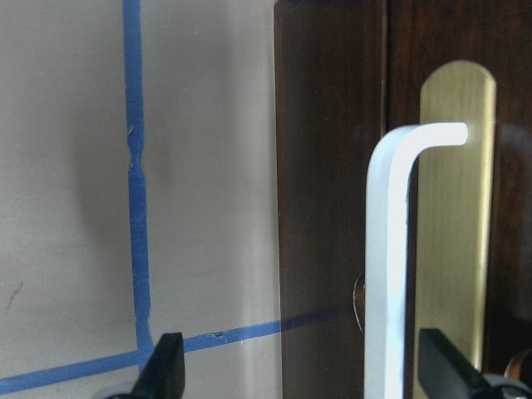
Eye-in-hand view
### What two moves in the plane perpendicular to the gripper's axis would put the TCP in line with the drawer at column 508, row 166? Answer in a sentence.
I'd say 6.6 cm right and 7.2 cm up.

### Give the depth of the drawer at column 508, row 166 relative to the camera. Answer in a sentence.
It's 12.5 cm away.

